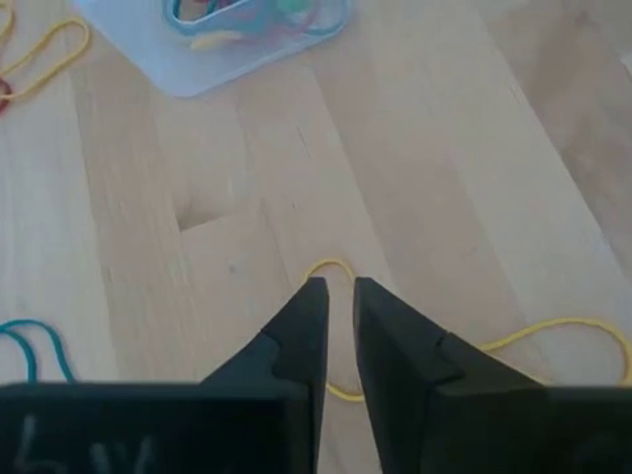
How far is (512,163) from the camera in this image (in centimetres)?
21.0

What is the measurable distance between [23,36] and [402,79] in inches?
9.84

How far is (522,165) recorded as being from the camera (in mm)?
209

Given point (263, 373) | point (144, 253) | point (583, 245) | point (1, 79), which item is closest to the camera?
point (263, 373)

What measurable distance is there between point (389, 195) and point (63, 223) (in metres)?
0.178

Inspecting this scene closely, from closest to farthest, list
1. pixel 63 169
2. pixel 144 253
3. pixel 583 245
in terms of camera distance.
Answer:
1. pixel 583 245
2. pixel 144 253
3. pixel 63 169

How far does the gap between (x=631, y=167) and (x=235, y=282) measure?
193mm

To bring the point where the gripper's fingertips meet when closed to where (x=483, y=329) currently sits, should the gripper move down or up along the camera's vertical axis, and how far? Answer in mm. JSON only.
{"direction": "down", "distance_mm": 23}

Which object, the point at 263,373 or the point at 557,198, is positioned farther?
the point at 557,198

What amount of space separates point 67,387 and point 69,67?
0.289m

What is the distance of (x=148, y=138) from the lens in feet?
0.784

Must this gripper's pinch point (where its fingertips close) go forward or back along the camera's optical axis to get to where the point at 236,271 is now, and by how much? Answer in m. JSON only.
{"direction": "forward", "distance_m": 0.102}

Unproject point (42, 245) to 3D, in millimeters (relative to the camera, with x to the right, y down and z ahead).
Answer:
(-152, 5, 229)

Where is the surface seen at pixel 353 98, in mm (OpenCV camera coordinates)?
(20, -74, 230)

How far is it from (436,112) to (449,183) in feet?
0.129

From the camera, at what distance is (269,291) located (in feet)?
0.680

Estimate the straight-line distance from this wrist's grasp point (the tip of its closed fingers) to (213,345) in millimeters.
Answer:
113

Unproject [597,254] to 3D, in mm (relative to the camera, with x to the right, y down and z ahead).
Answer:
(124, 8, 194)

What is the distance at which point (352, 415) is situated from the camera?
18.8 centimetres

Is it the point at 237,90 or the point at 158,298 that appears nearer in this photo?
the point at 158,298

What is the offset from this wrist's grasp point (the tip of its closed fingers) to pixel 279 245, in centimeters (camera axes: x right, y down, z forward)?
(-2.3, -1.4, 10.3)

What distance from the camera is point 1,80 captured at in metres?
0.265

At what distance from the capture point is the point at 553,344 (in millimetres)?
186

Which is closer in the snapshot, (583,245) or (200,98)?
(583,245)

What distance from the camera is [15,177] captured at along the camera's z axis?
0.799ft

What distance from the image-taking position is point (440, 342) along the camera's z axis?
7.4 cm

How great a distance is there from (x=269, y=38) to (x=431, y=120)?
99 millimetres
